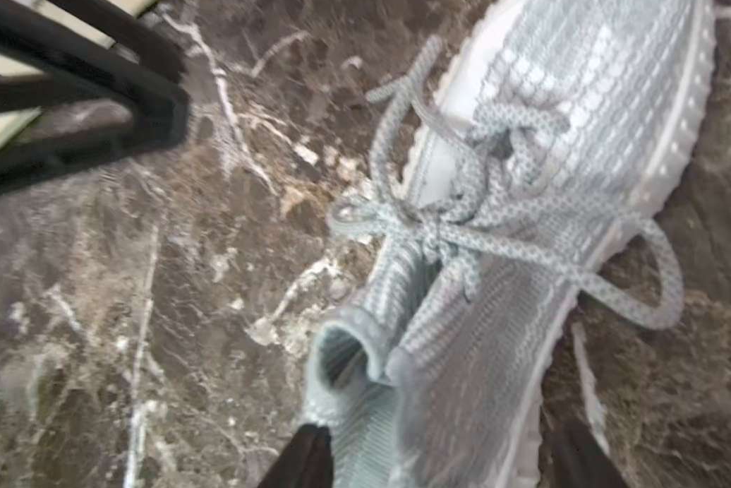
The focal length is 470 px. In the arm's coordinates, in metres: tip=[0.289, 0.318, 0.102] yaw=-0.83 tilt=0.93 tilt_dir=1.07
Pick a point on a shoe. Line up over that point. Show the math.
Shoe: at (557, 133)
Going straight down, the gripper lands at: (494, 436)
Gap right in the image ≈ 0.024 m
Gap up in the image ≈ 0.082 m
Image right, in the arm's axes = (cos(yaw), sin(yaw)) = (cos(-0.83), sin(-0.83)) = (0.675, -0.738)
Image up, in the arm's axes = (-sin(yaw), cos(yaw)) = (0.738, 0.675)
Move = gap right × image right + gap up × image up = 0.024 × (0.675, -0.738) + 0.082 × (0.738, 0.675) = (0.077, 0.038) m
Target = tip + move = (0.289, 0.318) + (0.077, 0.038) = (0.366, 0.356) m
Length of the move = √(0.077² + 0.038²) = 0.086 m
Lined up before moving (within 0.02 m)? 0.086 ≥ 0.02, so no
